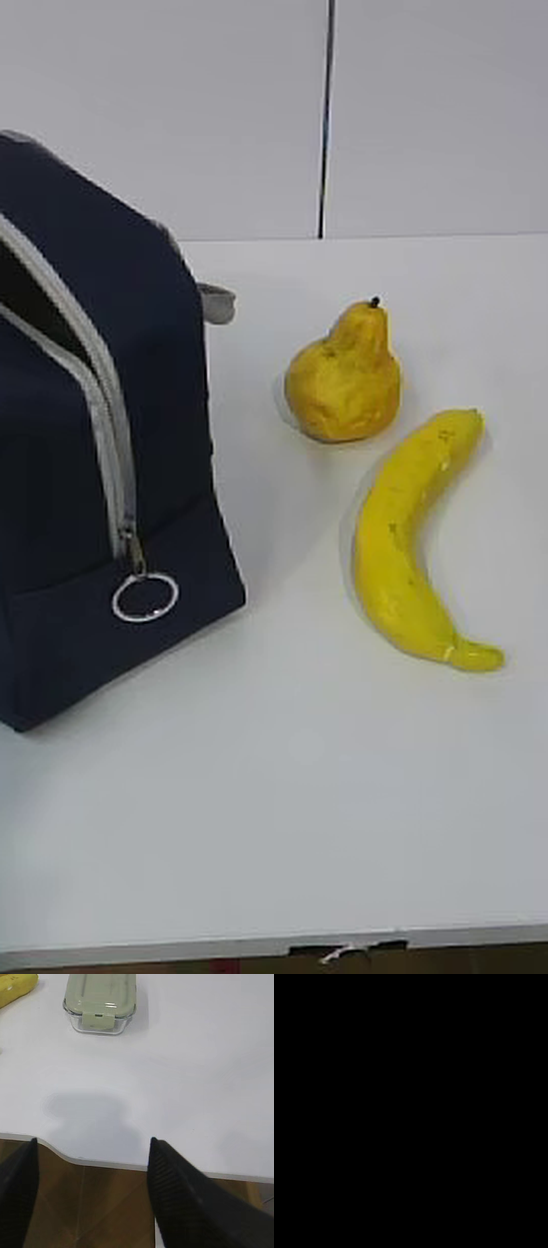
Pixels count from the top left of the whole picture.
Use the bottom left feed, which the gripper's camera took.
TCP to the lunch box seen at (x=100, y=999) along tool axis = 32cm
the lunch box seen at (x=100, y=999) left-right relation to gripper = right
